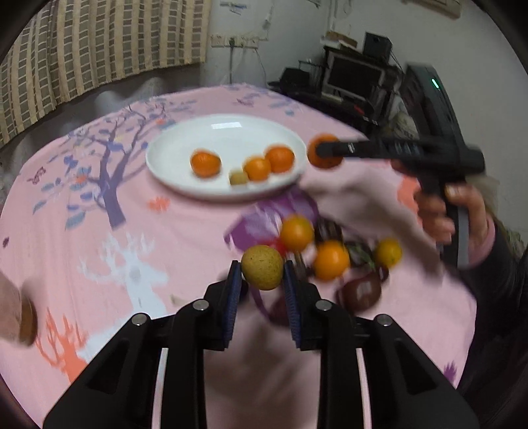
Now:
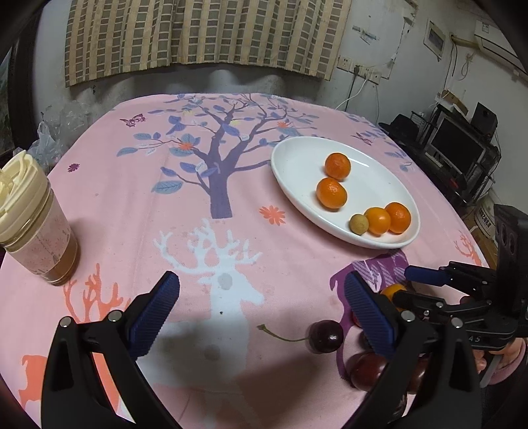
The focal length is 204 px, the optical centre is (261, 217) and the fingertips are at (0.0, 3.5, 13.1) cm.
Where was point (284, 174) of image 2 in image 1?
[160, 167]
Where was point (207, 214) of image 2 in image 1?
[108, 227]
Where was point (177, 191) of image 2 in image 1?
[82, 220]
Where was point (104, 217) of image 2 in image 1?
[39, 270]
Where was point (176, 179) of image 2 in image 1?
[80, 210]
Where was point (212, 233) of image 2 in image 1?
[115, 240]
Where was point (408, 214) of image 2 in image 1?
[289, 151]
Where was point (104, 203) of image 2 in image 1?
[36, 258]
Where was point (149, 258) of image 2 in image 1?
[78, 283]
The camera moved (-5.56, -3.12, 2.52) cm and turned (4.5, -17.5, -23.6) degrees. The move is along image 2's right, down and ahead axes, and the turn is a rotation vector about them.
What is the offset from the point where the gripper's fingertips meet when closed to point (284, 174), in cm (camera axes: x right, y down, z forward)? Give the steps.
Match in image 1: (160, 167)
Lens distortion: too large to triangulate
Depth ≈ 29.0 cm
Right of the camera ≈ 3.4 cm
Down from the camera ≈ -6.2 cm
Offset = (right, down, depth) − fingertips = (3.4, -6.2, 29.0) − (0.0, 3.5, 13.1) = (3.4, -9.7, 15.9) cm
Between the fingers? no
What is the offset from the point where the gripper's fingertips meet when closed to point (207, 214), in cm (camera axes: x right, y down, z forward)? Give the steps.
Match in image 1: (108, 227)
Lens distortion: too large to triangulate
Depth ≈ 22.7 cm
Right of the camera ≈ -6.2 cm
Down from the camera ≈ -0.4 cm
Offset = (right, down, depth) − fingertips = (-6.2, -0.4, 22.7) − (0.0, 3.5, 13.1) = (-6.2, -3.9, 9.6) cm
Between the fingers? no
